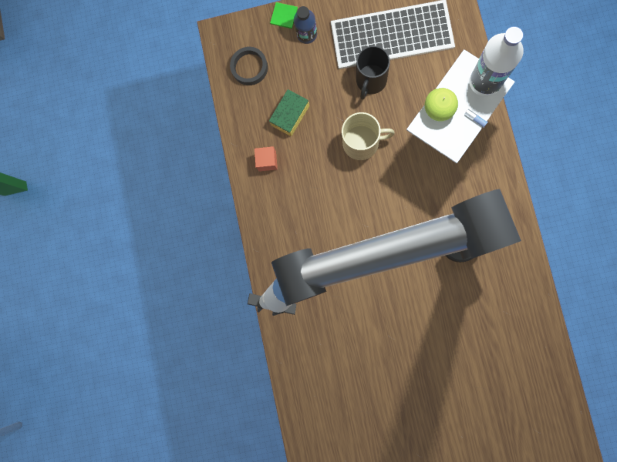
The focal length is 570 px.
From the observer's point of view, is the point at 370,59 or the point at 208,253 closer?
the point at 370,59

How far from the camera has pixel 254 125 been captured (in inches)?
58.27

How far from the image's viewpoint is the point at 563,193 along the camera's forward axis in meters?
2.233

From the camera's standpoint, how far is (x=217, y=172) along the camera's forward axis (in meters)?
2.355

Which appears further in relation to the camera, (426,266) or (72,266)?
(72,266)

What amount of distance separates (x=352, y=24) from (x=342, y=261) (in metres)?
0.824

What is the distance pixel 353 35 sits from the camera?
1.468 m

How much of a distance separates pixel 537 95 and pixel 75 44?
196.8 centimetres

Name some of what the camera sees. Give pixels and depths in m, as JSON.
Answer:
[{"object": "tile", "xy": [284, 15], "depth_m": 1.499}, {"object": "battery", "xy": [476, 118], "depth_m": 1.200}, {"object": "bottle", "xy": [305, 25], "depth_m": 1.404}]

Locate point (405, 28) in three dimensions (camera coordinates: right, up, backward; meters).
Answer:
(0.249, 0.521, -1.459)

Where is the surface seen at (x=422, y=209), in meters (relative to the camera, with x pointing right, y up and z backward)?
(0.285, 0.053, -1.421)

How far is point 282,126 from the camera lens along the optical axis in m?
1.431

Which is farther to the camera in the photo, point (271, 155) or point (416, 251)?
point (271, 155)

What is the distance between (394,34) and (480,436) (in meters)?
1.020

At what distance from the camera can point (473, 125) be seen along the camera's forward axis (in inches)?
47.74

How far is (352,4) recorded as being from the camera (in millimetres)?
1495

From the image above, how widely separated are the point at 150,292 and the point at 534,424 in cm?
154.9

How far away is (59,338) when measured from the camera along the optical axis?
7.647 ft
